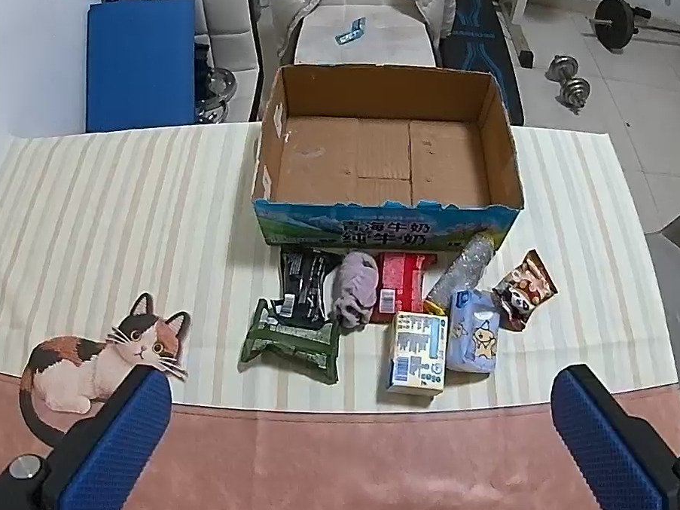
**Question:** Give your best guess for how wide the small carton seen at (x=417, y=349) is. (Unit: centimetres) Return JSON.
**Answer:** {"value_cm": 6.5}

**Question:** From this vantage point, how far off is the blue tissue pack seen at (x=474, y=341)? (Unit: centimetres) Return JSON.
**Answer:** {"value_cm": 55.2}

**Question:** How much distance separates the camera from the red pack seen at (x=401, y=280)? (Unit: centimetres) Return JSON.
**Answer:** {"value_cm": 59.8}

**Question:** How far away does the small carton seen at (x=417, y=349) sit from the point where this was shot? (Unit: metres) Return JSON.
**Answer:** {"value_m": 0.537}

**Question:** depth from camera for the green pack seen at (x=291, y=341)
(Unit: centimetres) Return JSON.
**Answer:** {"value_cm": 54.0}

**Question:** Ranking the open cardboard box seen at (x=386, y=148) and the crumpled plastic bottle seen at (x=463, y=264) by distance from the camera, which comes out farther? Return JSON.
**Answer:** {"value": "open cardboard box"}

